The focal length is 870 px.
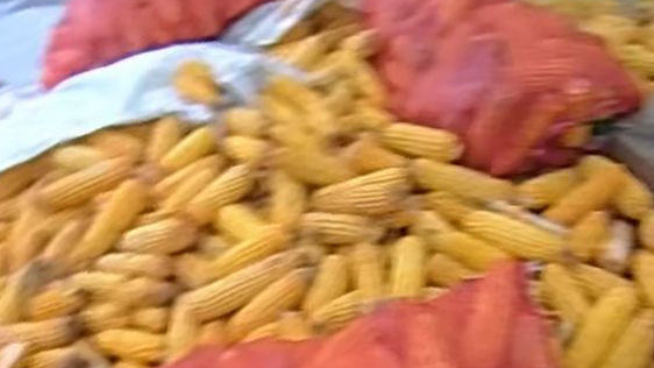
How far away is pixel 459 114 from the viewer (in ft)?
5.231

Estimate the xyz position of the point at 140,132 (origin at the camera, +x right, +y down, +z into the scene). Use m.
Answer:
(-0.373, -0.104, 1.796)

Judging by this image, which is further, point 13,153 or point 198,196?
point 13,153

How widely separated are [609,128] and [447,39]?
34.2cm

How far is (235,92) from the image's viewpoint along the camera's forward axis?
1.746 m

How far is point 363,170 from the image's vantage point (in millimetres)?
1552

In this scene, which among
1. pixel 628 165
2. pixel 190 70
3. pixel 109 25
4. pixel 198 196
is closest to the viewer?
pixel 628 165

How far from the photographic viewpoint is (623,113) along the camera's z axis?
153.5 cm

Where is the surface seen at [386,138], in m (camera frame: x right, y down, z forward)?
(0.113, -0.084, 1.599)

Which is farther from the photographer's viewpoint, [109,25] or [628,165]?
[109,25]

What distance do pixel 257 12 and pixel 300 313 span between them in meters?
1.036

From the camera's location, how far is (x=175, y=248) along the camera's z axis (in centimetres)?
153.0

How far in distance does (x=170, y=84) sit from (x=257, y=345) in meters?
0.911

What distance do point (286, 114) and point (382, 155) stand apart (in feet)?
0.760

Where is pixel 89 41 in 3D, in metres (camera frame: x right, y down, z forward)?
(-0.602, -0.363, 2.292)

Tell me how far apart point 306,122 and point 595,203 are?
0.548 metres

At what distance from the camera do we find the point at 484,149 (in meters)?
1.505

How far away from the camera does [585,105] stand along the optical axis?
1432mm

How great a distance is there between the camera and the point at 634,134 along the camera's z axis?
59.75 inches

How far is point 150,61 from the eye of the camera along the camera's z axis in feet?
6.159

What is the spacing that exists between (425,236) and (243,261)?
30.6cm

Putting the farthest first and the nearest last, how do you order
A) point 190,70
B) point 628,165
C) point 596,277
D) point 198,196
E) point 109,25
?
point 109,25
point 190,70
point 198,196
point 628,165
point 596,277
